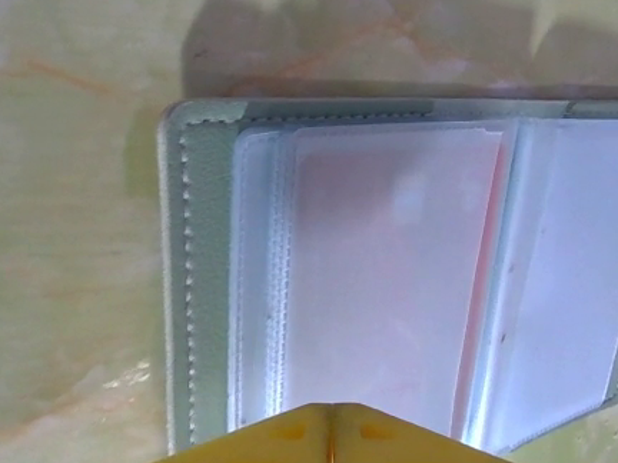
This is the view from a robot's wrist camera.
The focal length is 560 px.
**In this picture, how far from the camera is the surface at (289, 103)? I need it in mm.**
102 mm

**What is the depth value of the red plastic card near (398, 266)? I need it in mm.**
119 mm

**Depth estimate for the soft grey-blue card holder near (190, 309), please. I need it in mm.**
105 mm

